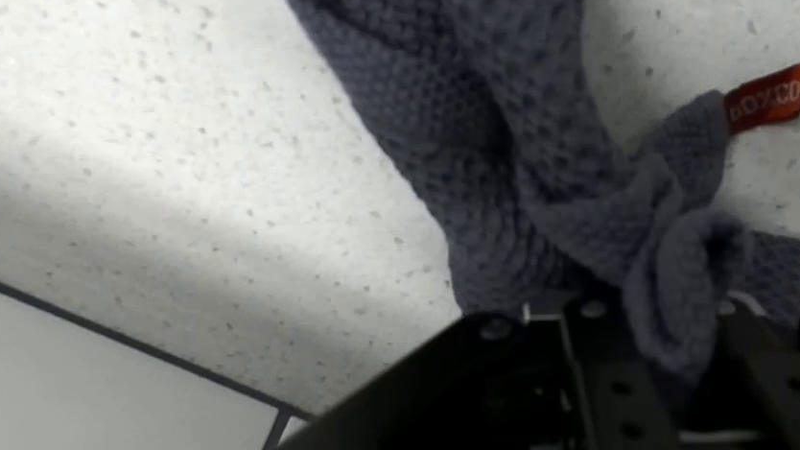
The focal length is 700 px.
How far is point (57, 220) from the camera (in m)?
0.24
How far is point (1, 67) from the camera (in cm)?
20.7
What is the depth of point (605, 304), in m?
0.13
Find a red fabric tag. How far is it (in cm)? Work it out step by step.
Position in the image: (772, 95)
Opposite edges: (781, 70), (798, 114)
Size in pixels = √((798 − 781)² + (114 − 70)²) = 47 px
Actual size ≈ 1.2 cm
Distance from the camera = focal length × actual size ÷ size in pixels = 700 × 1.2 ÷ 47 = 17.9 cm
